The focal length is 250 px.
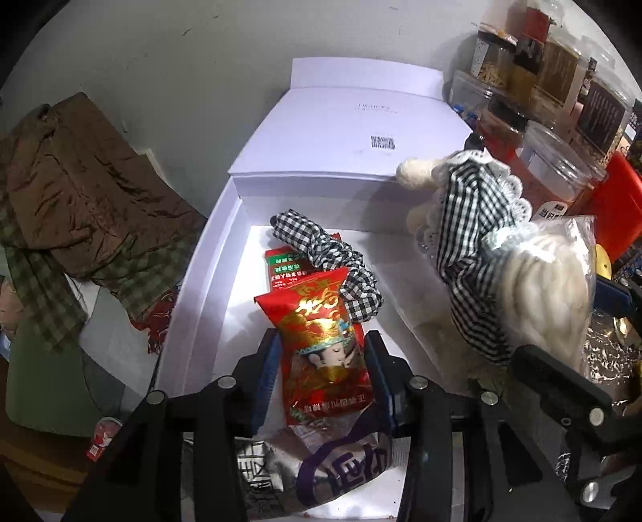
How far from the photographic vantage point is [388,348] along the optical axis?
15.2 centimetres

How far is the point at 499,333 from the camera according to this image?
0.298 ft

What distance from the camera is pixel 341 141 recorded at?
175 millimetres

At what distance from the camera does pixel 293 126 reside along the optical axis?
195 mm

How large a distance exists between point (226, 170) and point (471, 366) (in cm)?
60.0

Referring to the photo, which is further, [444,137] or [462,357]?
[444,137]

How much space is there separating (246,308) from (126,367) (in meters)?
0.466

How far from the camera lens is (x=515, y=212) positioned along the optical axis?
86mm

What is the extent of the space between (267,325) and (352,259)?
0.237 feet

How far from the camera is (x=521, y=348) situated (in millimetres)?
71

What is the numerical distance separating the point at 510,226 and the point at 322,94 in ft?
0.880

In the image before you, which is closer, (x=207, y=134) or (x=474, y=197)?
(x=474, y=197)

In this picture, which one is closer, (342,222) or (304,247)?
(304,247)

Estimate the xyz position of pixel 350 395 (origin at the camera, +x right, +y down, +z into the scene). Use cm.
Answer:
(1.7, 7.2, 13.0)

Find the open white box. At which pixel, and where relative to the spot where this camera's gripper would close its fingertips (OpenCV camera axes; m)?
[209,281], offset (-0.069, -0.029, 0.012)

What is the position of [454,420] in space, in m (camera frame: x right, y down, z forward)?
(0.044, 0.048, 0.060)

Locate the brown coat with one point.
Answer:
(80, 181)

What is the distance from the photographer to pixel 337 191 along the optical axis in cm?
16.5

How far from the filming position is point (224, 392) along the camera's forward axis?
7.0cm
